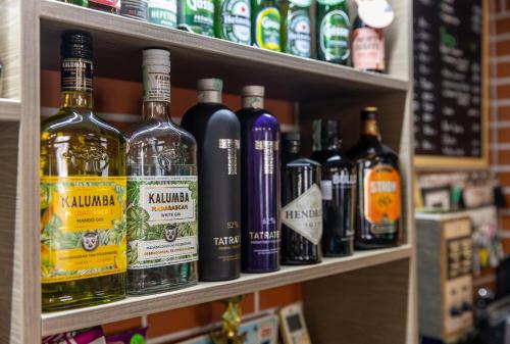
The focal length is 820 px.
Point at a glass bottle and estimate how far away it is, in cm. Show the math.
Location: (82, 192)
Edge pixels: (78, 31), (84, 304)
Size in pixels = √((84 - 78)² + (304 - 31)²) = 273 px
Real size ≈ 31.4 cm
Distance from the camera = focal length · real size / size in pixels = 820 · 31.4 / 273 = 94.3 cm
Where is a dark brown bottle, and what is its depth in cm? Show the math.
Location: (375, 187)
Edge pixels: (370, 107), (379, 247)
Size in pixels = √((379 - 370)² + (247 - 107)²) = 140 px
Real size ≈ 23.0 cm
Distance from the camera = focal length · real size / size in pixels = 820 · 23.0 / 140 = 134.7 cm
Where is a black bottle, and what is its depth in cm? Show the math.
Location: (216, 181)
Edge pixels: (210, 79), (222, 279)
Size in pixels = √((222 - 210)² + (279 - 79)²) = 200 px
Real size ≈ 26.4 cm
Distance from the camera = focal length · real size / size in pixels = 820 · 26.4 / 200 = 108.2 cm
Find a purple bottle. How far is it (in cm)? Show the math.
Location: (259, 184)
Edge pixels: (255, 86), (261, 272)
Size in pixels = √((261 - 255)² + (272 - 86)²) = 186 px
Real size ≈ 25.9 cm
Distance from the camera = focal length · real size / size in pixels = 820 · 25.9 / 186 = 114.2 cm
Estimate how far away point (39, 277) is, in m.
0.89
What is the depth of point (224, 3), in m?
1.15
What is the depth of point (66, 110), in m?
0.96
